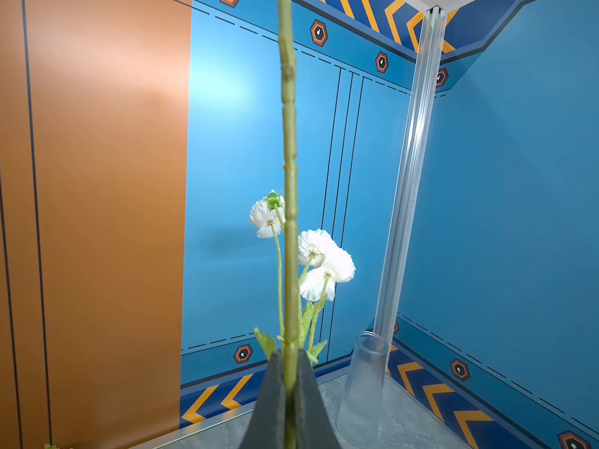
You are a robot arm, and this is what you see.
- depth reading for the spot at pixel (356, 84): 60.5 cm
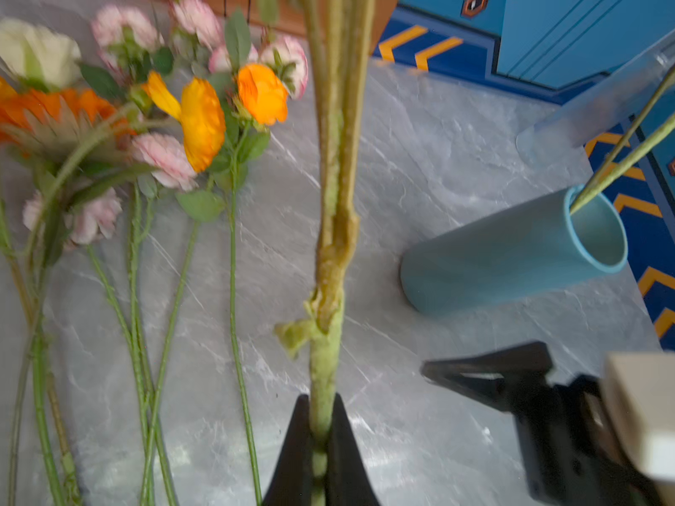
- depth reading for the spot at pixel (246, 57): 35.1 cm
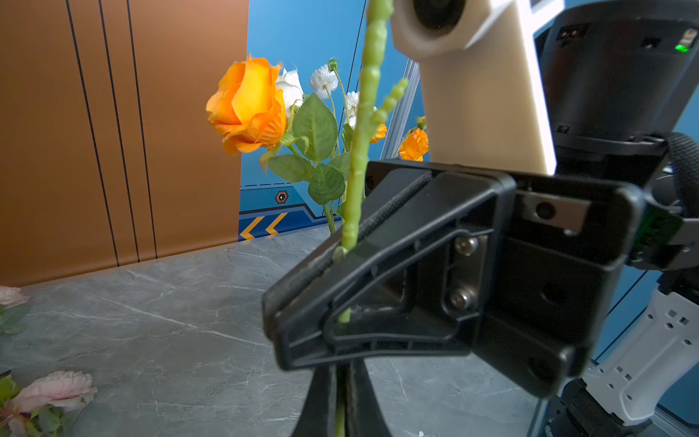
- depth reading for the spot at pixel (110, 304): 47.1 cm
